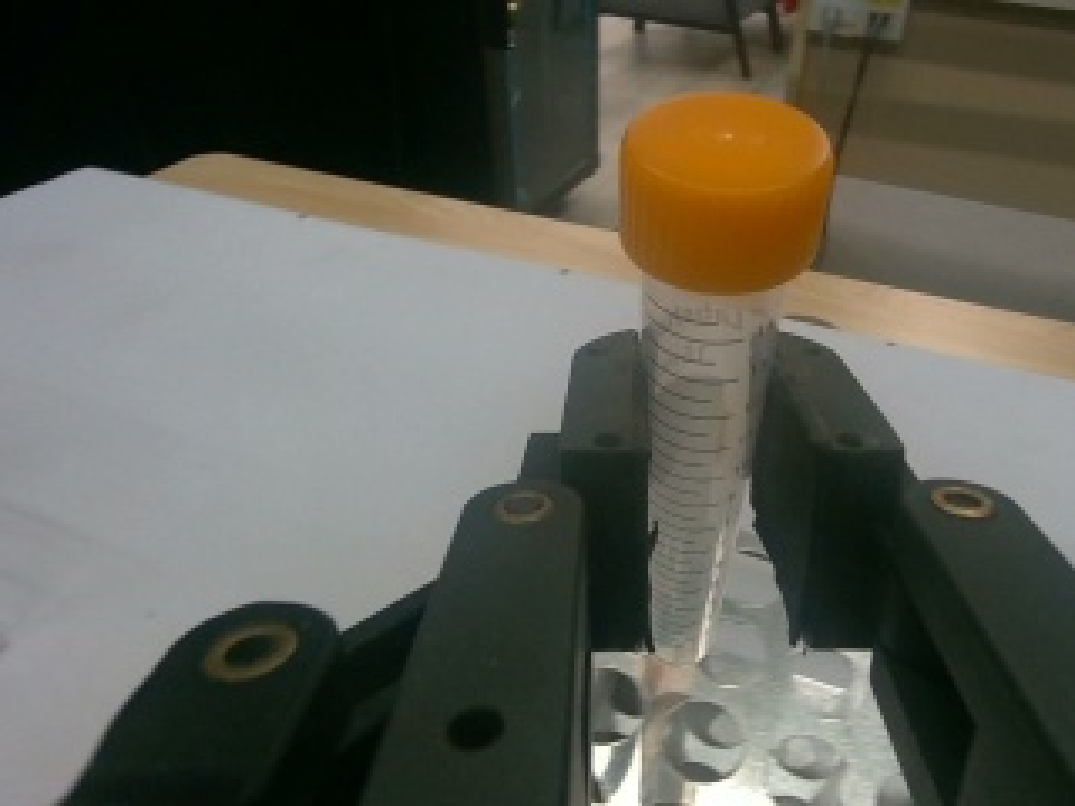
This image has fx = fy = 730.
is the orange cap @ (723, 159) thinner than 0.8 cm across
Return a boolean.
false
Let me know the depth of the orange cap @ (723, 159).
The orange cap @ (723, 159) has a depth from the camera of 6.7 cm.
